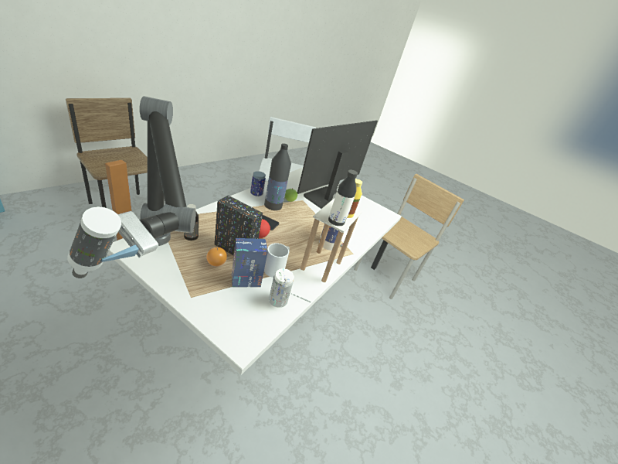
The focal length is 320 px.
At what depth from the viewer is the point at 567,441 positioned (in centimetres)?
194.3

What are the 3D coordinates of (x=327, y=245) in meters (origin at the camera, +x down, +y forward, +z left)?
(0.057, 1.357, -0.080)

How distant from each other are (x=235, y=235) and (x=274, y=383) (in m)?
1.077

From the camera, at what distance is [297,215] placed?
1.529 m

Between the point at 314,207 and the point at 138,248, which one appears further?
the point at 314,207

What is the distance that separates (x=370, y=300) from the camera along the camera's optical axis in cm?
251.8

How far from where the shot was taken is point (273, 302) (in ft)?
3.441

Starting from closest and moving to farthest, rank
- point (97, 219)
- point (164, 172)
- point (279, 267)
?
point (97, 219)
point (164, 172)
point (279, 267)

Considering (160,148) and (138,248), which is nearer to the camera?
(138,248)

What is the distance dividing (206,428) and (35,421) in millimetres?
744

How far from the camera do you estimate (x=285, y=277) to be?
1006 mm

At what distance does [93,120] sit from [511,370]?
352.6cm

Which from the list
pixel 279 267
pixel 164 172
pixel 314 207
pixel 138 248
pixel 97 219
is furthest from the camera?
pixel 314 207

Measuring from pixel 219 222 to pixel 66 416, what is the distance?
122.6 centimetres

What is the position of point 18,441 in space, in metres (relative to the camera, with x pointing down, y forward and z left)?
(0.894, 1.365, 1.236)

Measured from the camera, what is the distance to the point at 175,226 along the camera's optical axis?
0.857 metres

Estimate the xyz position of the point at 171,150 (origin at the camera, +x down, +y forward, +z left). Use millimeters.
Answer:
(-238, 936, 401)

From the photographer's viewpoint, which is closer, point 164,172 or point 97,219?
point 97,219

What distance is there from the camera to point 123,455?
4.617ft

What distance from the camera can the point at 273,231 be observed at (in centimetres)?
138.6

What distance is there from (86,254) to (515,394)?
2.560 m

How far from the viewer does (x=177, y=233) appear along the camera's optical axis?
123.9 cm

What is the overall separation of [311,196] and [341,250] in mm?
500
